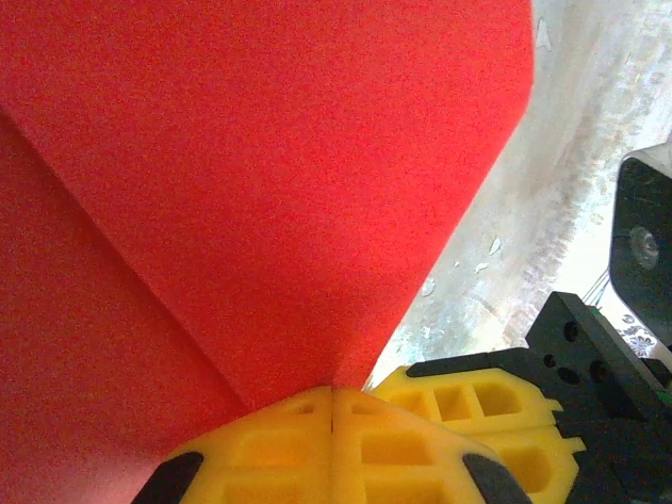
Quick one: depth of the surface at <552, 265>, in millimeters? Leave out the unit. 256
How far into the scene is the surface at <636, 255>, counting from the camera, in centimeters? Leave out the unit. 10.3
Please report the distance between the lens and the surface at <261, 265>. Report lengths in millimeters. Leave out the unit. 63
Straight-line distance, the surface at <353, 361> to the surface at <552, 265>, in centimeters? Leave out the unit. 20.7
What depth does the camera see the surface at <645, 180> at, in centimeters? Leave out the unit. 9.0
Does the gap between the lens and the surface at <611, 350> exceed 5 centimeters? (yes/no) Yes.
